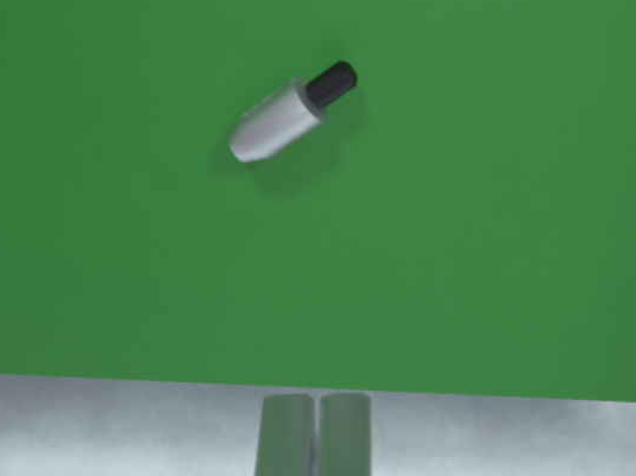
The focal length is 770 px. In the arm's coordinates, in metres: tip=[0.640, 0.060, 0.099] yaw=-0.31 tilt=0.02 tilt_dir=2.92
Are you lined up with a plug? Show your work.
Plug: at (289, 113)
Where the gripper would land: (345, 95)
Offset right in the picture ≈ -0.014 m
Offset up in the picture ≈ 0.002 m
Picture right, in the arm's axes = (cos(yaw), sin(yaw)) = (cos(-0.31), sin(-0.31)) = (0.952, -0.305)
Picture up, in the arm's axes = (-sin(yaw), cos(yaw)) = (0.305, 0.952)
Move = offset right * picture right + offset up * picture up = -0.014 * (0.952, -0.305) + 0.002 * (0.305, 0.952) = (-0.013, 0.006) m
Goal = tip + move = (0.640, 0.060) + (-0.013, 0.006) = (0.627, 0.066) m
Length of the move = sqrt((-0.013)^2 + 0.006^2) = 0.014 m
Lined up (within 0.02 m)? 0.014 < 0.02, so yes
